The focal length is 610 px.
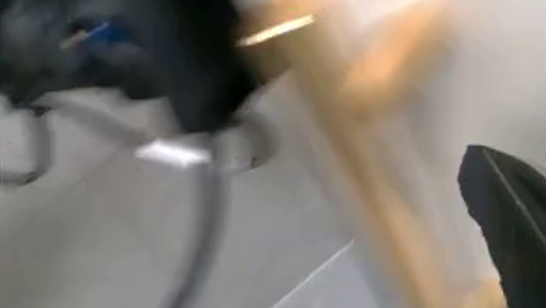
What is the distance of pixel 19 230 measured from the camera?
0.661 meters

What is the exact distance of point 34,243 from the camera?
67.9cm

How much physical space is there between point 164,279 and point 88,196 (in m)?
0.182

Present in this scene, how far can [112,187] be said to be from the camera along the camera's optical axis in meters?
0.703

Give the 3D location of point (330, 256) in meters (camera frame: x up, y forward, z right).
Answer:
(-0.160, 0.963, 0.086)

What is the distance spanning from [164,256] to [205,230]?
0.064m

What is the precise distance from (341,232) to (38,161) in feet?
1.594

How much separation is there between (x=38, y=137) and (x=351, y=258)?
0.523 metres

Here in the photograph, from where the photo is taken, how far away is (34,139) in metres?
0.624

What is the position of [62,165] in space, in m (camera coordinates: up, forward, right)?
(-0.012, 0.656, -0.235)

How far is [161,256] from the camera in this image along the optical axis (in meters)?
0.788

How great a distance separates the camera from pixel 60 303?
733 millimetres

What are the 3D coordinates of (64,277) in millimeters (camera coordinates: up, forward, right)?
(-152, 719, -257)

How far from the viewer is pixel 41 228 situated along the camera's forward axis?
67.6 centimetres

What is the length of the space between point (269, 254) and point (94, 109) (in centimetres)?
36.2

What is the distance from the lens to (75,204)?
0.686 meters

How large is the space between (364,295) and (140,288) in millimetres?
327

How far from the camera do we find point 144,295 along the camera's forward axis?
80.1 centimetres
